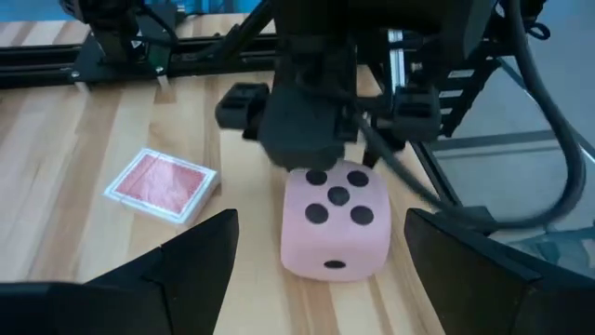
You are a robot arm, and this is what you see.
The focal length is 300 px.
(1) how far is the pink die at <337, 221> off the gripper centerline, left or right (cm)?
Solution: Right: 1.6 centimeters
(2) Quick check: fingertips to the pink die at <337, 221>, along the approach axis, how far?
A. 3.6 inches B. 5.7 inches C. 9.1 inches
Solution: A. 3.6 inches
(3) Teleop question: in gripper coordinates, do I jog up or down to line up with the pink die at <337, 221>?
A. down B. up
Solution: A. down
